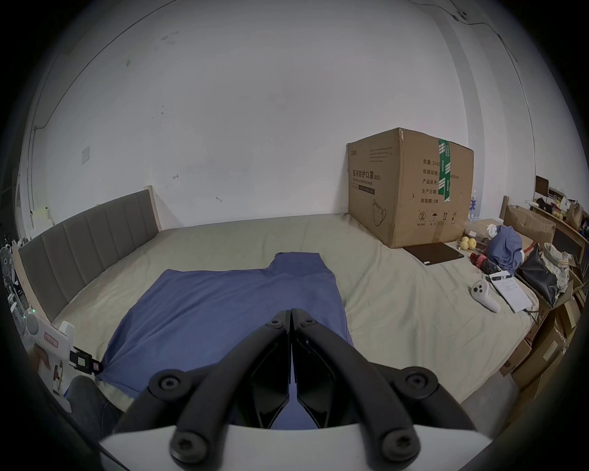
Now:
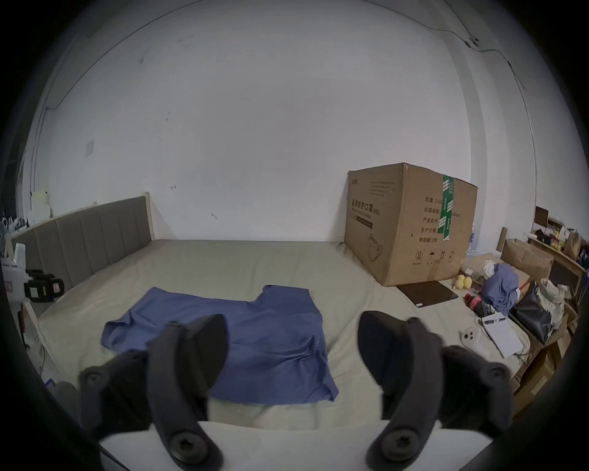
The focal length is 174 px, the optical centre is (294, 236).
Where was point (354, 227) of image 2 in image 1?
[357, 196]
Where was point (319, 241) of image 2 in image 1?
[324, 213]
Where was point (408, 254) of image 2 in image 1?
[411, 215]
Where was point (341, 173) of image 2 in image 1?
[340, 146]
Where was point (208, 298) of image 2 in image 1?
[222, 271]
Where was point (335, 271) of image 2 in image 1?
[343, 238]
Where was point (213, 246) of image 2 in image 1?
[221, 227]
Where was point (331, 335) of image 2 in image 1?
[345, 291]
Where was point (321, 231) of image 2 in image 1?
[325, 204]
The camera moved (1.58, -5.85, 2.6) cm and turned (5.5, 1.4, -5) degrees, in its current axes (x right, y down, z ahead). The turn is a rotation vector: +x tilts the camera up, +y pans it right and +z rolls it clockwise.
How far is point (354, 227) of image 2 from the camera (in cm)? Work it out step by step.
Match in image 1: (357, 196)
Lens distortion: small
With the camera's turn undone = (357, 196) rotated by (-5.5, -1.4, 5) degrees = (354, 219)
Shift in y = 219 − 227 = -8 px, too small to triangulate
Depth ≈ 102.4 cm
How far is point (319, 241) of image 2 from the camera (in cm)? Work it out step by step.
Match in image 1: (324, 213)
Lens distortion: small
With the camera's turn undone = (324, 213) rotated by (-5.5, -1.4, 5) degrees = (321, 232)
Shift in y = 232 − 241 = -9 px, too small to triangulate
Depth ≈ 119.3 cm
